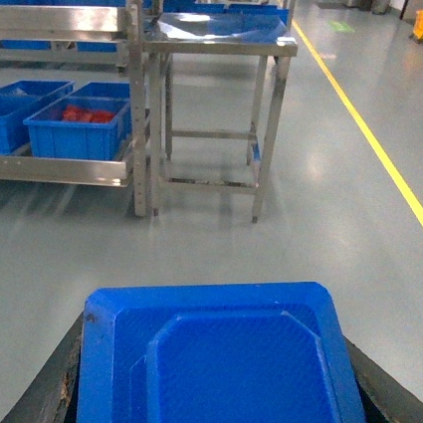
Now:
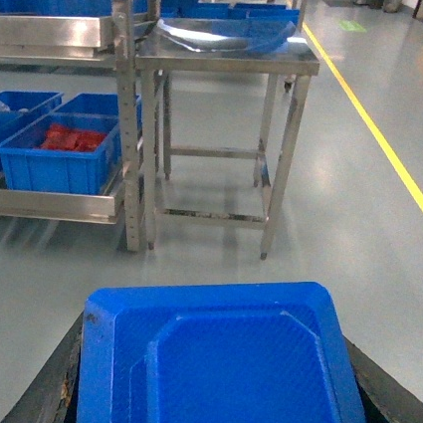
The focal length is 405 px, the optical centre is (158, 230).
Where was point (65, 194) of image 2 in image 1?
[83, 161]
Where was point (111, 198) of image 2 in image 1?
[123, 163]
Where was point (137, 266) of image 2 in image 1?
[144, 229]
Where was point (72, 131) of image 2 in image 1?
[85, 111]
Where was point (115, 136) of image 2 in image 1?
[125, 115]
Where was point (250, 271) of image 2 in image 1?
[242, 232]
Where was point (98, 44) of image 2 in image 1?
[115, 29]
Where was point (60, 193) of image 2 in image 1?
[79, 160]
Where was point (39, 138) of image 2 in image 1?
[57, 116]
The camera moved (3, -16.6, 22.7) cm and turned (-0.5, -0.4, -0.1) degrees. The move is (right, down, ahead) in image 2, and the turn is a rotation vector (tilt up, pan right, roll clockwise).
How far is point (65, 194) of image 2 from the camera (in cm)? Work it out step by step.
Same point in image 1: (83, 161)
Lens distortion: small
With the camera's turn undone = (83, 161) rotated by (0.5, 0.4, 0.1) degrees = (86, 157)
Disparity in y = 157 − 194 = -37 px
Pixels from centre = 157 − 230 = -73 px
Depth = (focal length × move down − pixels from centre × move ahead) / disparity = (405 × (-16.6) − (-73) × 22.7) / (-37) = (-6723 − (-1657.1)) / (-37) = -5065.9 / (-37) = 136.9 cm
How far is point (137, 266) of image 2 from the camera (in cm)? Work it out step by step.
Same point in image 1: (144, 229)
Lens distortion: small
With the camera's turn undone = (144, 229) rotated by (0.5, 0.4, 0.1) degrees = (147, 225)
Disparity in y = 225 − 266 = -41 px
Pixels from centre = 225 − 230 = -5 px
Depth = (focal length × move down − pixels from centre × move ahead) / disparity = (405 × (-16.6) − (-5) × 22.7) / (-41) = (-6723 − (-113.5)) / (-41) = -6609.5 / (-41) = 161.2 cm
